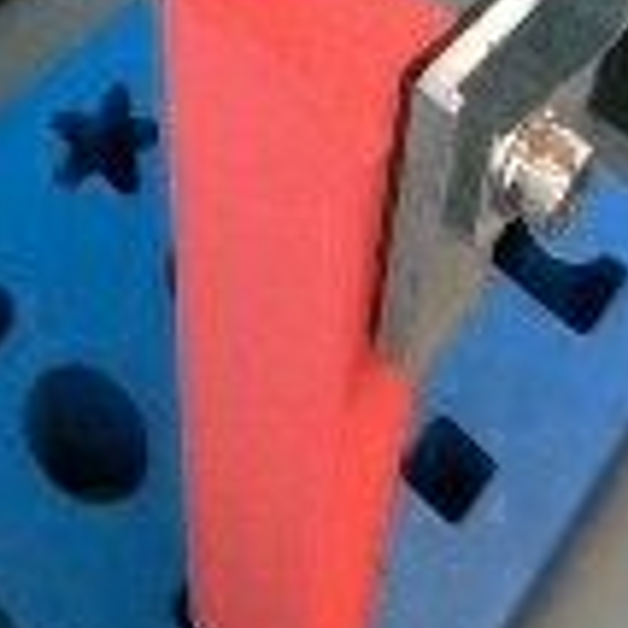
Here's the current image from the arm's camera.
Depth to the surface at 44,513, please.
25.8 cm
Do you think the surface at 402,2 or the surface at 143,102 is closer to the camera?
the surface at 402,2
What's the range from the camera to the surface at 161,578?
25.1 cm
What distance is there between the surface at 402,2 and the surface at 278,501?
7.8 cm
Please tell me the depth of the surface at 161,290 as seen from the camera.
30.1 cm
The surface at 44,261 is how far from the camera?
30.5 cm
Is the surface at 278,501 nearer than 8 cm to the camera or not? True or false?
false
